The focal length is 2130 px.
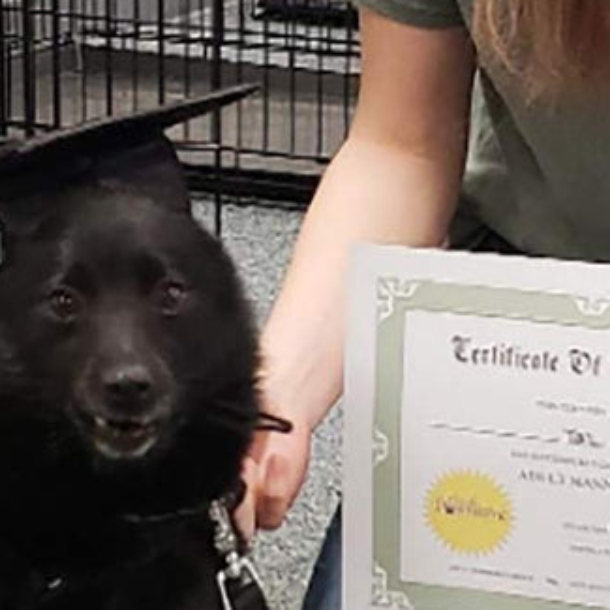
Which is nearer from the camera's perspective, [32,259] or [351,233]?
[32,259]

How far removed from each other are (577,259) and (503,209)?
73 millimetres

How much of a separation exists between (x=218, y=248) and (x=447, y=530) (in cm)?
29

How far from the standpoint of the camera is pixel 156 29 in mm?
4006

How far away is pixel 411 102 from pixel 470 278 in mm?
220

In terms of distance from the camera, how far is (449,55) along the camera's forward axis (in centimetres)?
155

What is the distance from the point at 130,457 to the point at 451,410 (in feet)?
0.86

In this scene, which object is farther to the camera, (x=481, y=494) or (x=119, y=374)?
(x=481, y=494)

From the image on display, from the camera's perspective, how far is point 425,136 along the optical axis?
5.16 feet

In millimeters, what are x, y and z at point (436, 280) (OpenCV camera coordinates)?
(86, -16, 1389)

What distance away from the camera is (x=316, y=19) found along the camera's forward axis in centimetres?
437

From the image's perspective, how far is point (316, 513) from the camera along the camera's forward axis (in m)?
2.24

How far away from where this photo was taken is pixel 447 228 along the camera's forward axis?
162 cm

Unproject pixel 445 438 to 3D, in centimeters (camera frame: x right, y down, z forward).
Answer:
(9, 9, 142)

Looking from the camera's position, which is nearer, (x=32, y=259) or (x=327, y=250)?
(x=32, y=259)

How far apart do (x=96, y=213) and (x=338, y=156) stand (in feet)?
1.36

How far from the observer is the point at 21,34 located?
8.58 feet

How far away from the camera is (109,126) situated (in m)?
1.22

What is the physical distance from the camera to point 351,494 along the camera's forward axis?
4.76ft

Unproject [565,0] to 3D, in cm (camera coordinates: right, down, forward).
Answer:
(17, -20, 138)

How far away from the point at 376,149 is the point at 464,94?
0.08m
